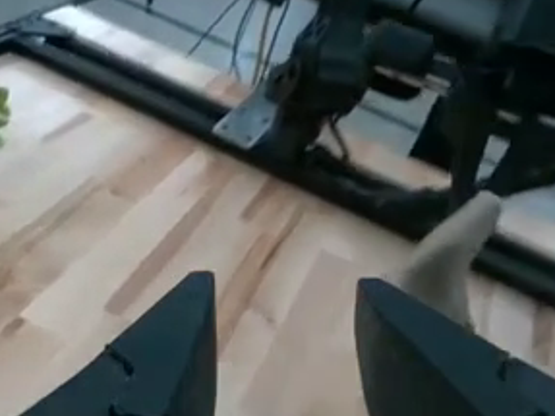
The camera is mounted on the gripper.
the surface at (227, 37) or the surface at (43, 318) in front	the surface at (43, 318)
distance the surface at (227, 37) to the surface at (43, 318)	109.6 in
the surface at (430, 159) / the surface at (486, 196) distance	26.0 in
range the surface at (142, 24) to the surface at (41, 0)	18.4 in
the surface at (312, 107) or the surface at (486, 196) farther away	the surface at (312, 107)
the surface at (430, 159) range from camera	39.6 in
the surface at (142, 24) z-depth	114.7 in
